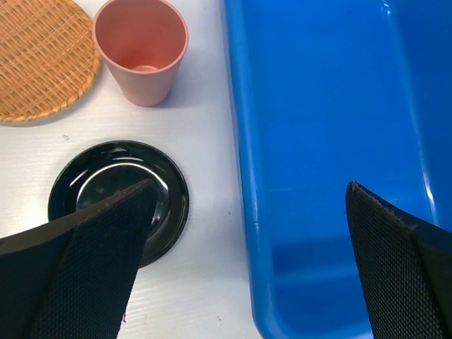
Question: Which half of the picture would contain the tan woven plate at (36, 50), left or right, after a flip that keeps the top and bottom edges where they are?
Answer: right

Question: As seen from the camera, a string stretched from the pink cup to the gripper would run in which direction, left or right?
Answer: right

